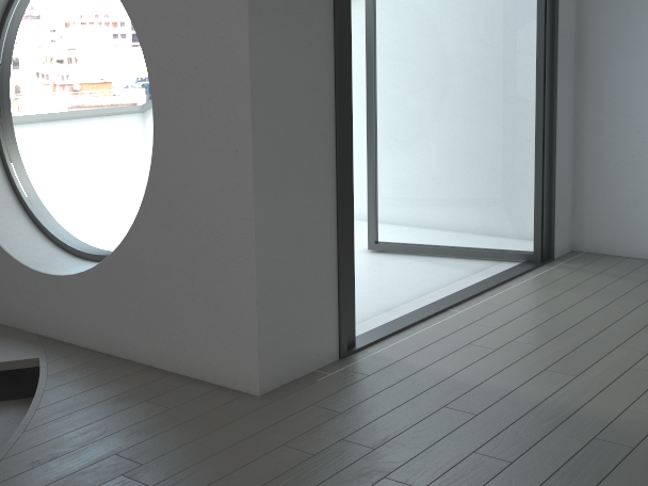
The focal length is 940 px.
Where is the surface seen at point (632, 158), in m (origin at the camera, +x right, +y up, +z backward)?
(1.80, 0.50, -5.64)

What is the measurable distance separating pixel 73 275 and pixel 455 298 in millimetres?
1908

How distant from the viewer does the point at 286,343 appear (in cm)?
368

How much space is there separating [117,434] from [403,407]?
3.33 feet

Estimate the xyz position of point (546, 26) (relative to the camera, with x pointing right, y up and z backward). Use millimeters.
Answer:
(1258, 1232, -5388)

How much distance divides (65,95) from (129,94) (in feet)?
7.17

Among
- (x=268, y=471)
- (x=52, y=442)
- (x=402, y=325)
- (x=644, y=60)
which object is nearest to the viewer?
(x=268, y=471)

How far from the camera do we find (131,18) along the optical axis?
11.9ft

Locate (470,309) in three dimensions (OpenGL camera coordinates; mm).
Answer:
(710, -321, -4694)

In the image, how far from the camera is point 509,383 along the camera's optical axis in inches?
146

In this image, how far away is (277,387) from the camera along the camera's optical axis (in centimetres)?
367

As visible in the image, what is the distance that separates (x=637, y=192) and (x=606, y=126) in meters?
0.43

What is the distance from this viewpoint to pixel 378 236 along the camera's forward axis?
1062 inches

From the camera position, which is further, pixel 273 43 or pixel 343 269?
pixel 343 269

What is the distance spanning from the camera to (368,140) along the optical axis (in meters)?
5.83

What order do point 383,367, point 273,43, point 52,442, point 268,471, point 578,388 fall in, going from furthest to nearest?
point 383,367 > point 578,388 > point 273,43 > point 52,442 > point 268,471

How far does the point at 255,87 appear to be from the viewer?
3.36 metres

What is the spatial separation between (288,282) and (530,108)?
79.1 ft

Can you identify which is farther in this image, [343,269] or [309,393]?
[343,269]

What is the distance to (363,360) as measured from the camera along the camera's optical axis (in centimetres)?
396

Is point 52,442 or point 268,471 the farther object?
point 52,442

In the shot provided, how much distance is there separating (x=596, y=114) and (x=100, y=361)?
11.0ft

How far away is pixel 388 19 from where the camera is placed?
2677 cm
